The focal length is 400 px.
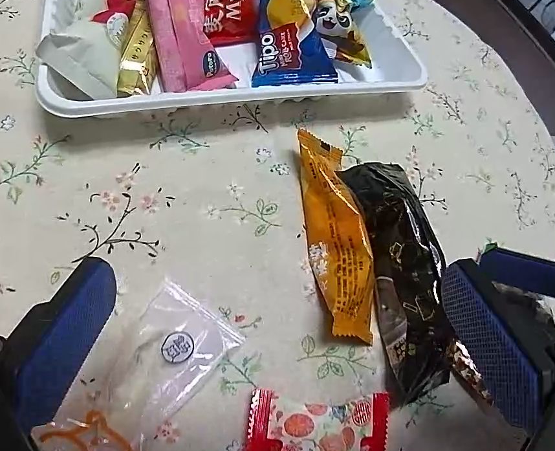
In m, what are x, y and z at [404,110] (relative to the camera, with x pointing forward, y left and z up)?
(0.337, -0.115, 0.100)

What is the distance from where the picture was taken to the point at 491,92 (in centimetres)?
40.6

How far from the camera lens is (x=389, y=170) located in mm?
258

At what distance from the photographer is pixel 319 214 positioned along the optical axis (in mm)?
245

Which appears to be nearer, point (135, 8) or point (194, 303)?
point (194, 303)

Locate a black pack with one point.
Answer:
(403, 265)

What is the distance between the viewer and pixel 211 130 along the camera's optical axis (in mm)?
263

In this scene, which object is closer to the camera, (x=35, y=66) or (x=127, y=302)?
(x=127, y=302)

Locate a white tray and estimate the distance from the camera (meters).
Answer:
(394,87), 0.300 meters

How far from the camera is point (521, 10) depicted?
181.8 centimetres

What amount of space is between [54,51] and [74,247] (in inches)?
4.58

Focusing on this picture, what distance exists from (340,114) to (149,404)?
24.8cm

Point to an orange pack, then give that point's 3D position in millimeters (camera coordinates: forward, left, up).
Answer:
(334,239), at (236, -33, -9)

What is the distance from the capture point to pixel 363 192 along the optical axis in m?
0.249

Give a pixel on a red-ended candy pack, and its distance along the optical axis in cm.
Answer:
(314, 437), 19.7 cm

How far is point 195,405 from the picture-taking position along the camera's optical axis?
0.189 meters

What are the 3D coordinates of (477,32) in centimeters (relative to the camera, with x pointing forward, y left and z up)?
(153.8, -95.0, 86.2)

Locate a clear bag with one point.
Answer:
(154, 356)

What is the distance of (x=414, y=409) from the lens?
0.220 metres

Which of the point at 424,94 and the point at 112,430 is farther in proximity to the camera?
the point at 424,94

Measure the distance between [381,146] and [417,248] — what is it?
0.113 m

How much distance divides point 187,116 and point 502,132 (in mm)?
328
